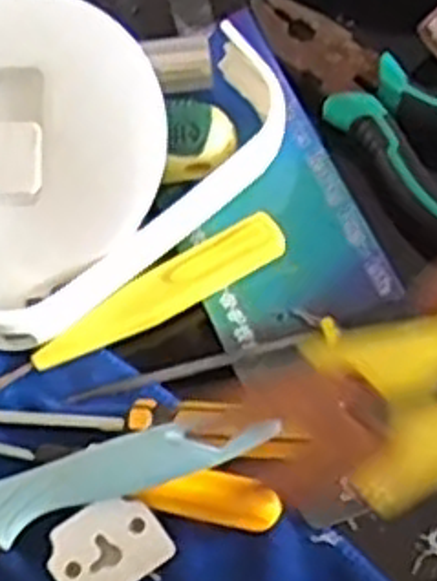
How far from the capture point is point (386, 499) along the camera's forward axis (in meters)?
0.150

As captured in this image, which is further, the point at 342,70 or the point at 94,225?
the point at 342,70

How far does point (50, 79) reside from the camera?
411 mm

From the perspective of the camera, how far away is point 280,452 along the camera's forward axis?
0.372 metres

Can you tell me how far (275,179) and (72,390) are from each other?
0.411 ft

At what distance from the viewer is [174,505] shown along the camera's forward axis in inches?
14.45

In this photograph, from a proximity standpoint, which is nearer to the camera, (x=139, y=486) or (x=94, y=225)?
(x=139, y=486)

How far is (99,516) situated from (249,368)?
0.272 ft

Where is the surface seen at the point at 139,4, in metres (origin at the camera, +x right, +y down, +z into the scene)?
(-0.036, -0.131, 0.492)

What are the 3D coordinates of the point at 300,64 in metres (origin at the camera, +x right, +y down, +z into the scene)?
(0.037, -0.098, 0.461)

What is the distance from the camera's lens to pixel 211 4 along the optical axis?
48.8 centimetres

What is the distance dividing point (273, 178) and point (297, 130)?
2.4 cm

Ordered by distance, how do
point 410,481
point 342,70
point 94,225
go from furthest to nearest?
1. point 342,70
2. point 94,225
3. point 410,481

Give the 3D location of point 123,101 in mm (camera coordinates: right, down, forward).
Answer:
(-36, -72, 407)

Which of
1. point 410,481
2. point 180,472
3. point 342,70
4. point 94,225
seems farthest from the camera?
point 342,70

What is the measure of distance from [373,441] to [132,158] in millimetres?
266

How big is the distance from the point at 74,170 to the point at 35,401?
0.090 m

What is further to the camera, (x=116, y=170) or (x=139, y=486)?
(x=116, y=170)

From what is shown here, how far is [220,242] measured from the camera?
1.366ft

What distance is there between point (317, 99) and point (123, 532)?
20.7 centimetres

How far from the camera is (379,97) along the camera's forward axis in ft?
1.471

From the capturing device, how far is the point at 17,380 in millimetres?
402

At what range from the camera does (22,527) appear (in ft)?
1.180
